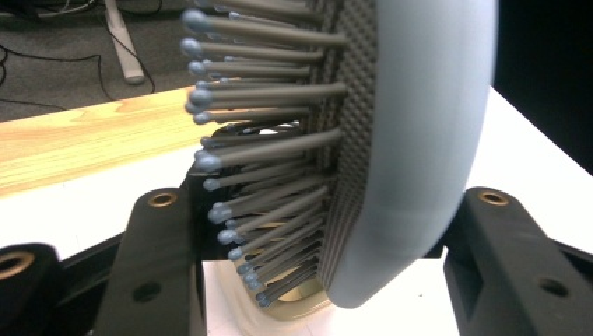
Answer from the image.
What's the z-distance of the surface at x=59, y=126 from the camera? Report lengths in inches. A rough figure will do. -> 11in
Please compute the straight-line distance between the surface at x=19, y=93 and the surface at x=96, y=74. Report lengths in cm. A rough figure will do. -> 25cm
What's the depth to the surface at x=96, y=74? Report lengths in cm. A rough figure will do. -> 119cm
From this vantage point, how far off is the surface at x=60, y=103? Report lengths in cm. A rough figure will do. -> 108cm
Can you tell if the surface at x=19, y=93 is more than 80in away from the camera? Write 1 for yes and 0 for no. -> 0
